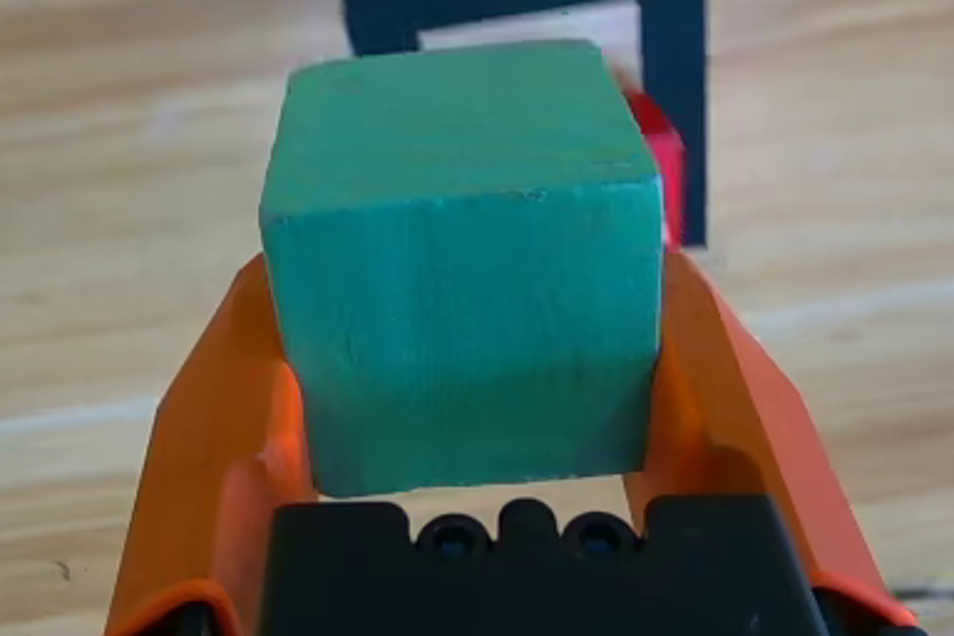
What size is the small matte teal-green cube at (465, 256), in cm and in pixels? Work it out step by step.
Real size: about 5.6 cm
Edge pixels: (447, 50), (485, 483)
Size in pixels = sqrt((485 - 447)^2 + (483 - 50)^2) = 435 px
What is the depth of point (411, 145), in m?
0.112
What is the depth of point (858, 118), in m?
0.295
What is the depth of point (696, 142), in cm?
29.6
